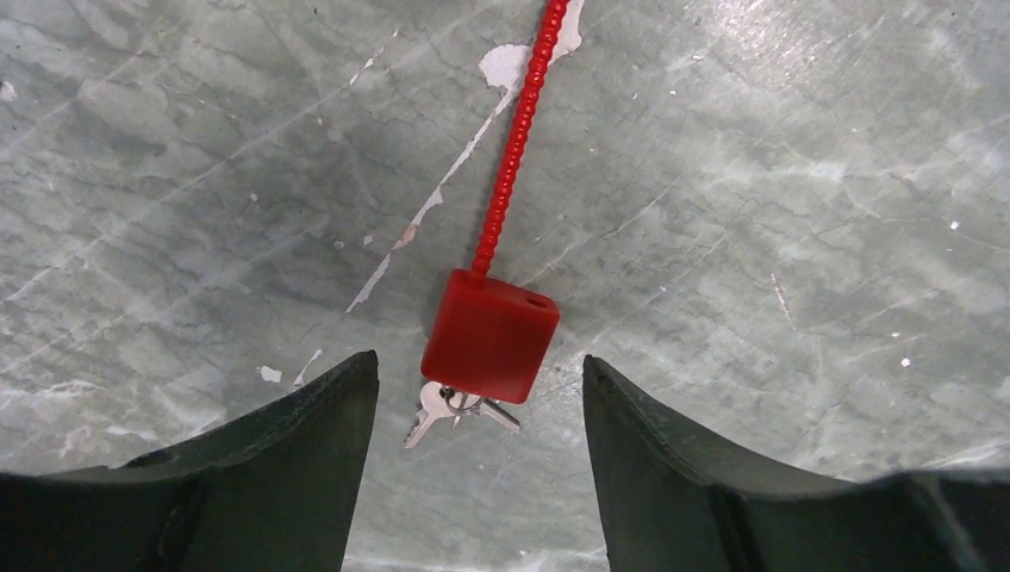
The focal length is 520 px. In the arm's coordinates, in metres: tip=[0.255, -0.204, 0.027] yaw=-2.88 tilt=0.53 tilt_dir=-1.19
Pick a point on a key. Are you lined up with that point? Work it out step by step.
Key: at (432, 411)
Spot straight below the gripper: (482, 349)
Offset right in the image: about -0.020 m
Offset up in the image: about -0.033 m
Image right, in the arm's axes = (cos(yaw), sin(yaw)) = (cos(-2.88), sin(-2.88)) = (-0.966, -0.259)
Image up, in the arm's axes = (-sin(yaw), cos(yaw)) = (0.259, -0.966)
Move = offset right * image right + offset up * image up = -0.020 * (-0.966, -0.259) + (-0.033) * (0.259, -0.966) = (0.011, 0.037) m
Goal = tip + move = (0.255, -0.204) + (0.011, 0.037) = (0.266, -0.167) m
Distance to move = sqrt(0.011^2 + 0.037^2) = 0.039 m
Lined up (within 0.02 m)? 0.039 >= 0.02, so no
